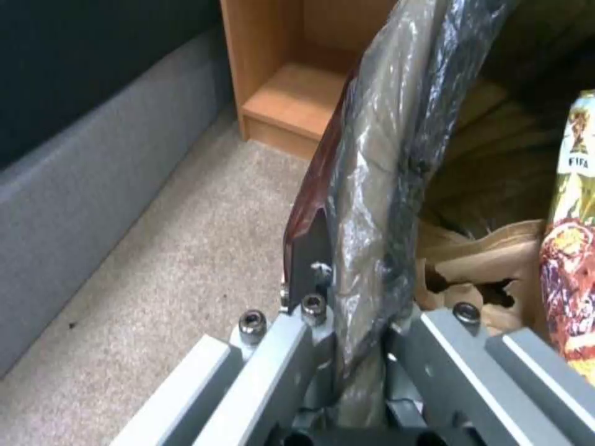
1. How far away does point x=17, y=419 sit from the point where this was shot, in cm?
about 38.6 centimeters
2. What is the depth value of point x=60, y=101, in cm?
about 38.8 centimeters
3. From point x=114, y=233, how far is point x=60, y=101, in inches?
about 7.5 inches
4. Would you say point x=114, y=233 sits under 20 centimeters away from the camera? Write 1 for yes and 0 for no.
0
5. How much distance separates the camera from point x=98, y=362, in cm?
about 42.2 centimeters
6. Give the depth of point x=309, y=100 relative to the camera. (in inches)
about 26.0 inches
